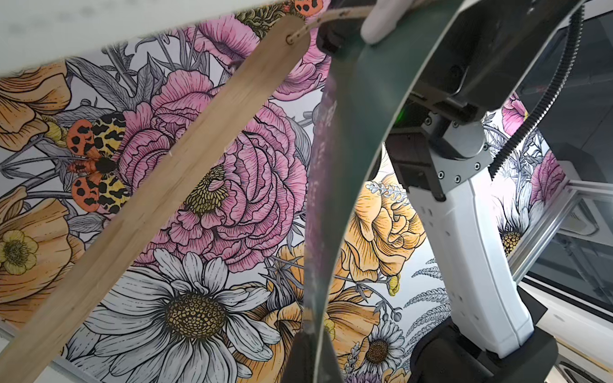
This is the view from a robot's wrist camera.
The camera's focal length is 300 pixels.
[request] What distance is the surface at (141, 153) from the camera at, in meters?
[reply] 0.52 meters
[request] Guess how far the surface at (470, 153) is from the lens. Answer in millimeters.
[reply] 240 millimeters
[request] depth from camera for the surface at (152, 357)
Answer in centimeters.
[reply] 56 centimeters
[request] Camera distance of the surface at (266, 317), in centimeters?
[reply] 61 centimeters
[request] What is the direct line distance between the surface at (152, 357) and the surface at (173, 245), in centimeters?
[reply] 19 centimeters
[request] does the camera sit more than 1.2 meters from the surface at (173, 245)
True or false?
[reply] false
